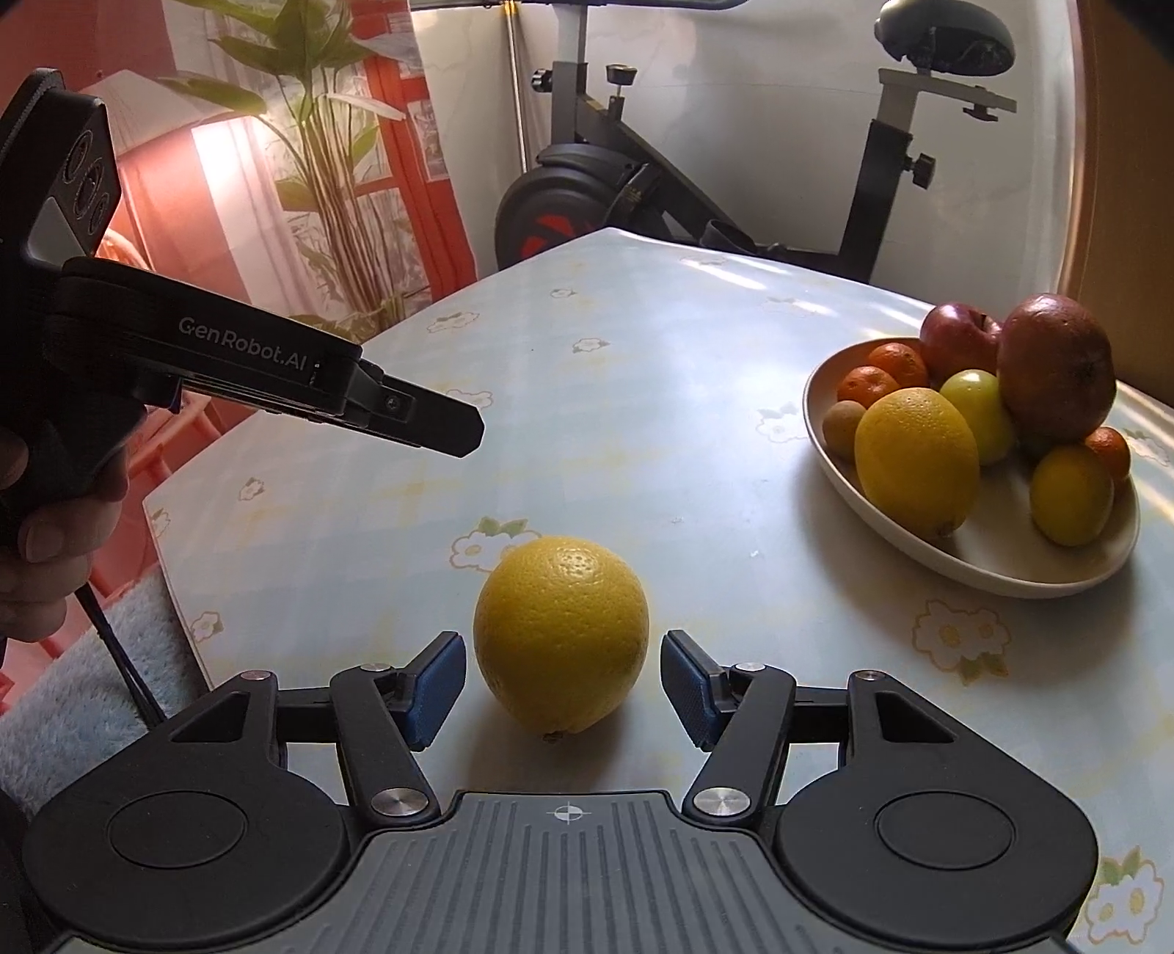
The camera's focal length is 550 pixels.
> In this picture, how far from the camera is the potted plant at (330,146)? Answer in inches.
23.9 in.
> Tell me how wide the large yellow citrus fruit at (561,635) is. Answer in inches.
1.8 in.
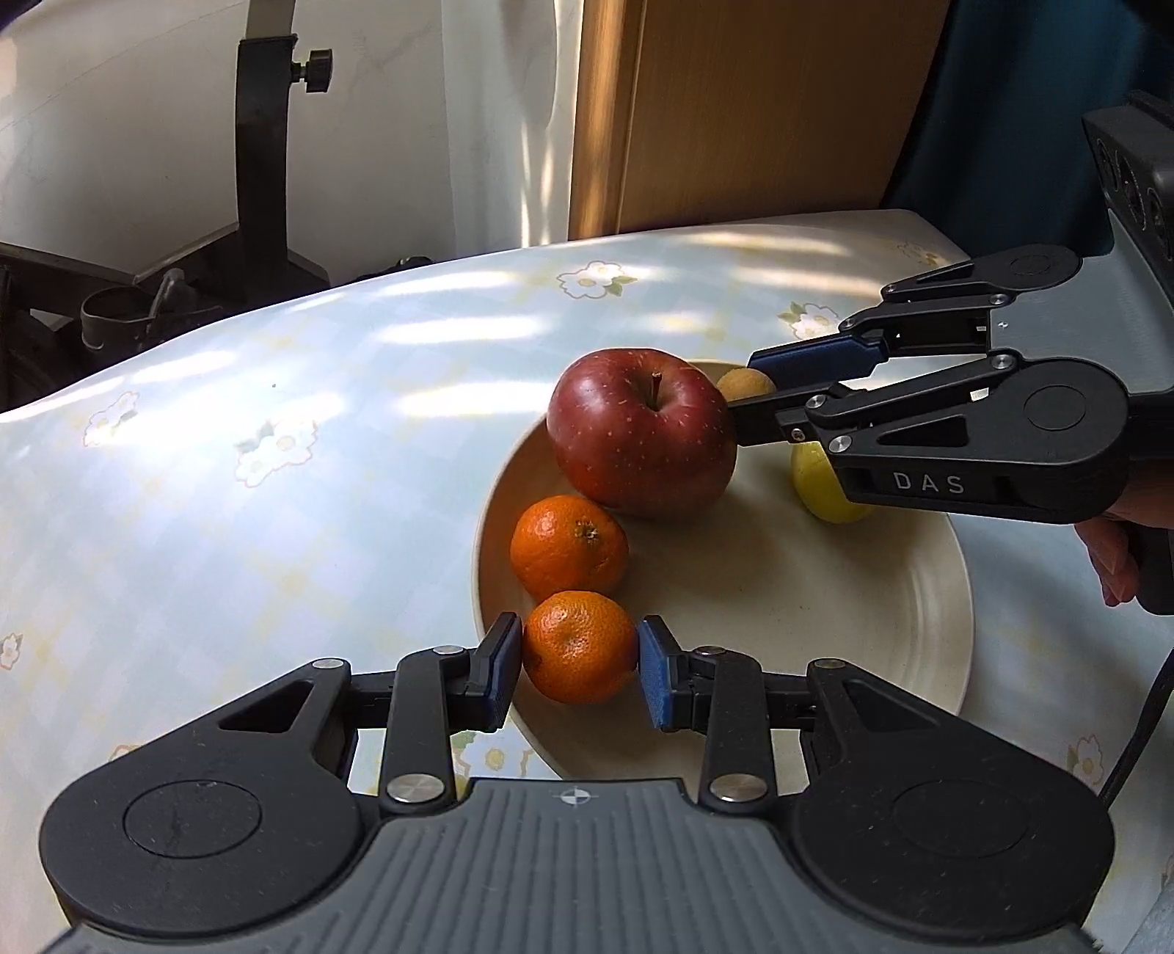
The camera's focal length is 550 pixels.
> In this picture, how far from the camera is the cream plate at (916,630)? Answer in inches.
7.5 in.
> Tell me how wide the red apple at (643,434) is. Answer in inches.
2.5 in.
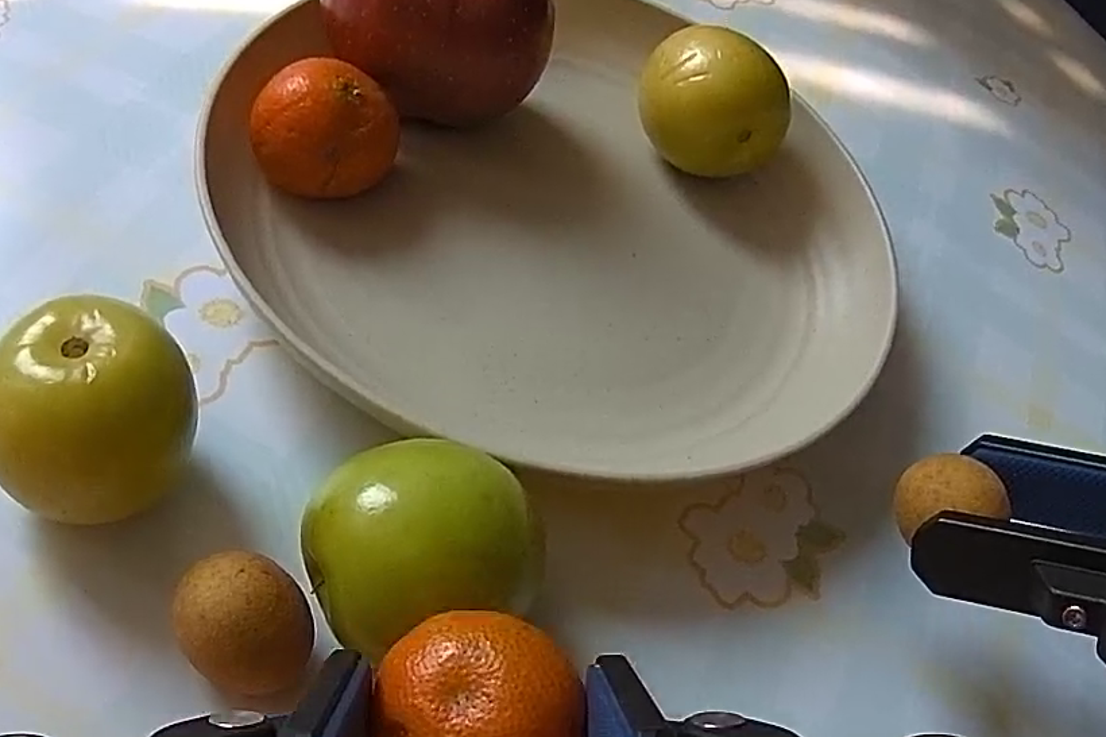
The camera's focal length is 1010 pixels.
> In this picture, how far from the camera is the red apple at (439,18)? Answer in inches.
9.8 in.
> Tell me how wide the small orange at (327,128) is. Answer in inches.
1.6 in.
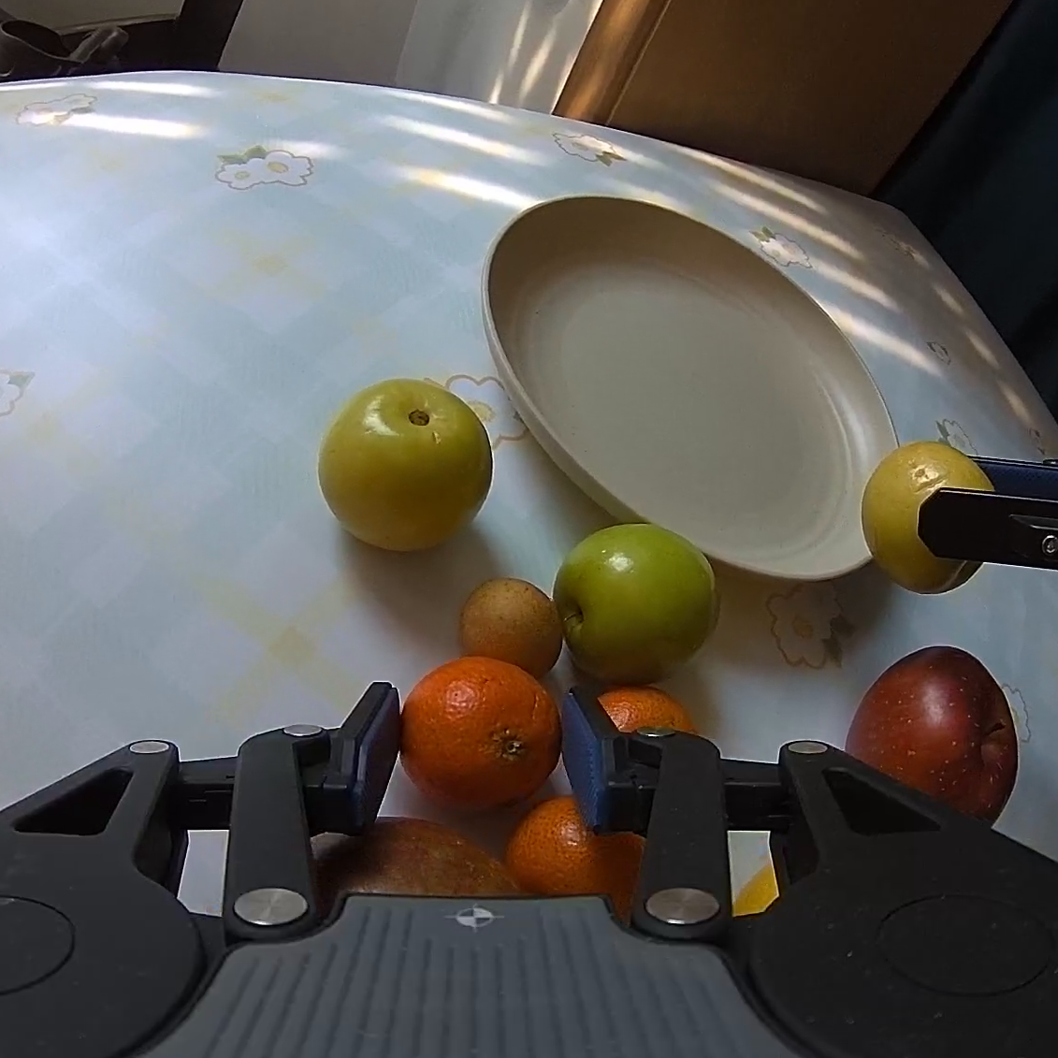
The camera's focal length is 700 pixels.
> In this picture, how far from the camera is the small brown fruit at (511,625)? Answer in inches.
7.0 in.
